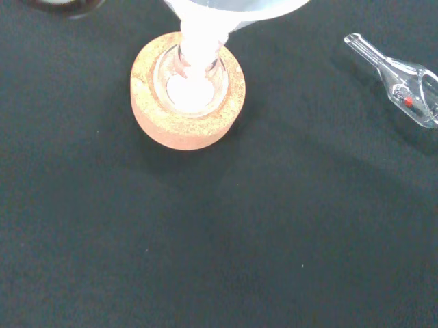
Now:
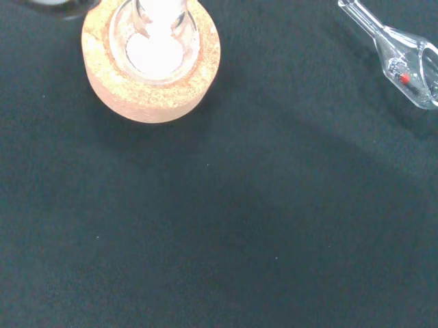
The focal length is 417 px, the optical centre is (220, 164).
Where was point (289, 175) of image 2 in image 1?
[310, 191]
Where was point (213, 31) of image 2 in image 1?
[239, 70]
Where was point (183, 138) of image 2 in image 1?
[215, 162]
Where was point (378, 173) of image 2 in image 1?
[390, 187]
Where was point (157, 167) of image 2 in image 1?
[194, 188]
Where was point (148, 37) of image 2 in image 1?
[185, 77]
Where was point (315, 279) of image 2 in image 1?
[339, 284]
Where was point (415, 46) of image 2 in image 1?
[415, 73]
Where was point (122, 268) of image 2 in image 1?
[169, 277]
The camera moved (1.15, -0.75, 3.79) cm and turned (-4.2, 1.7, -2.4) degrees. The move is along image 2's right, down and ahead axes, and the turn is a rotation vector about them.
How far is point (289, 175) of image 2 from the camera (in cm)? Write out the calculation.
Same point in image 1: (310, 191)
Lens distortion: small
With the camera's turn undone = (310, 191) rotated by (4.2, -1.7, 2.4) degrees = (296, 164)
Parallax in y = 164 - 175 = -11 px
Pixels from centre = 164 - 164 = 0 px
Depth = (focal length * move down - pixels from centre * move ahead) / parallax = (417 * (-0.75) - 0 * 3.79) / (-11) = (-312.75 - 0) / (-11) = -312.75 / (-11) = 28.4 cm
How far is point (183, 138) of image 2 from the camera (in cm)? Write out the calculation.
Same point in image 1: (215, 162)
Lens distortion: small
With the camera's turn undone = (215, 162) rotated by (4.2, -1.7, 2.4) degrees = (203, 131)
Parallax in x = 203 - 183 = 20 px
Pixels from centre = 203 - 220 = -17 px
Depth = (focal length * move right - pixels from centre * move ahead) / parallax = (417 * 1.15 - (-17) * 3.79) / 20 = (479.55 - (-64.43)) / 20 = 543.98 / 20 = 27.2 cm
